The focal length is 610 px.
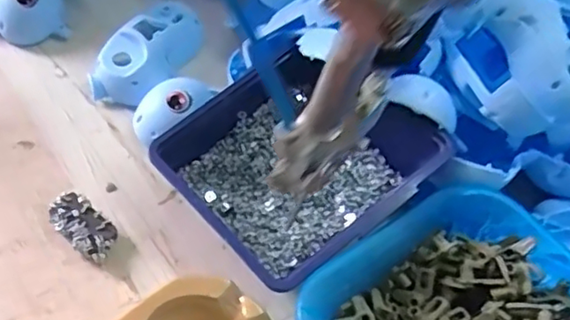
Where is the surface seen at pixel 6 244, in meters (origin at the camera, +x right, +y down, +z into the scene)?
(-0.202, 0.061, 0.409)

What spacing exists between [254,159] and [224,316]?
13.7 centimetres

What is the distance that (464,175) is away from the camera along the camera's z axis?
444 mm

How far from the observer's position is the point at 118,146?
1.584ft

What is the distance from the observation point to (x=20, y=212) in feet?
1.41

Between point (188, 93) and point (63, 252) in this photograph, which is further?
point (188, 93)

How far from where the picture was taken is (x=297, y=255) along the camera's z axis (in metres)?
0.43

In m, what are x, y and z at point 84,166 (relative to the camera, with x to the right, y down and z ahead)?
(-0.160, 0.005, 0.462)

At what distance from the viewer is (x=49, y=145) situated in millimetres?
469

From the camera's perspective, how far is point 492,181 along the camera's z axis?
446 millimetres

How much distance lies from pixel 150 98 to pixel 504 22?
0.26 m

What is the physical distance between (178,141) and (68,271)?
123 millimetres

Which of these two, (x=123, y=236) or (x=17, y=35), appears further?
(x=17, y=35)

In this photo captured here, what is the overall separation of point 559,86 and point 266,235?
21.1 centimetres

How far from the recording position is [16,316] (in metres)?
0.38

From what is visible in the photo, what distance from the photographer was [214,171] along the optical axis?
1.517 feet

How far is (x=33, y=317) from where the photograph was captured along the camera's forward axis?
15.18 inches

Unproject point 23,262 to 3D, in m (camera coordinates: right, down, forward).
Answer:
(-0.189, 0.074, 0.409)

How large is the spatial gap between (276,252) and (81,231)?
0.459 feet

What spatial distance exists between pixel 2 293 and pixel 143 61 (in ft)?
0.72
